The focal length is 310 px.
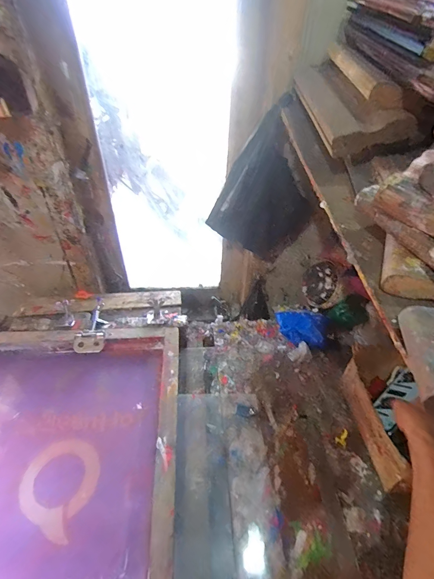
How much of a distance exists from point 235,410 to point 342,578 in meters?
0.274

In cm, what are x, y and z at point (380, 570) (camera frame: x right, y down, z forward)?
(22.7, 38.8, 42.5)

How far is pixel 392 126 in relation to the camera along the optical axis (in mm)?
334

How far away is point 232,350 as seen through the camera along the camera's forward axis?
2.293ft

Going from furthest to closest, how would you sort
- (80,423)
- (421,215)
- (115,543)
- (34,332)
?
(34,332) → (80,423) → (115,543) → (421,215)

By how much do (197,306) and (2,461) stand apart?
598 millimetres

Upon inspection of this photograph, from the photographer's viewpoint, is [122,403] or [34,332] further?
[34,332]

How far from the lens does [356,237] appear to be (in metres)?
0.318

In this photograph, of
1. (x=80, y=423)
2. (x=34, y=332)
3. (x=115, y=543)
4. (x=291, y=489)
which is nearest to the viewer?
(x=115, y=543)

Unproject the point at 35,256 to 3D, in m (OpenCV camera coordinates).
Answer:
(-0.439, -0.079, 0.742)

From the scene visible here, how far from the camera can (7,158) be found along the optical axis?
58.4cm

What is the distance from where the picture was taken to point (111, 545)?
436mm

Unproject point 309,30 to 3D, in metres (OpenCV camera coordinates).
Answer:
(0.151, -0.419, 0.498)

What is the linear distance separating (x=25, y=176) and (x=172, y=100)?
47.8 centimetres

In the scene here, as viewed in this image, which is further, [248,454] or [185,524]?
[248,454]

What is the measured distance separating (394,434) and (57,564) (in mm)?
532

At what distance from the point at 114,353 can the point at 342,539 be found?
51.1cm

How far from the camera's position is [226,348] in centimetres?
70.2

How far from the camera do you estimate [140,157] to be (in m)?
0.699

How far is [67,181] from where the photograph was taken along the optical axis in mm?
642

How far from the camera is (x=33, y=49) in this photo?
509 millimetres

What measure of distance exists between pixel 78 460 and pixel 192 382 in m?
0.237

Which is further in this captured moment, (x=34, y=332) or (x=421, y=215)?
(x=34, y=332)
